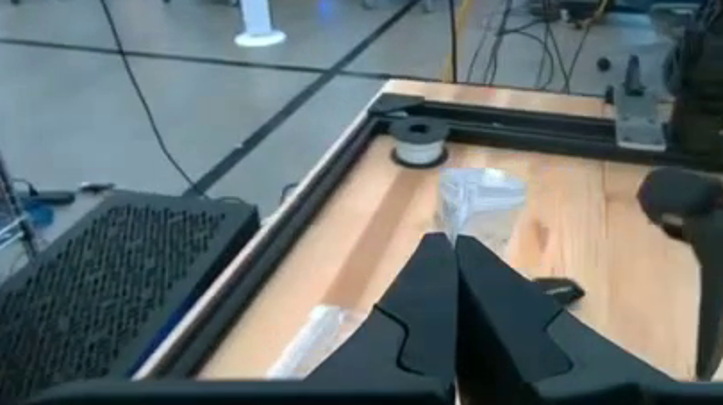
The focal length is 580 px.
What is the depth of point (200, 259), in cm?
74.7
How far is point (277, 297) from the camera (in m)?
0.47
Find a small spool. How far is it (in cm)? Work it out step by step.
Position in the image: (418, 132)
Edges: (397, 143), (443, 143)
Apparent size = 443 - 397 = 46 px
Real size ≈ 5.2 cm
Distance from the camera = focal length · real size / apparent size = 580 · 5.2 / 46 = 65.6 cm
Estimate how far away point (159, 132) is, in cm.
249.4
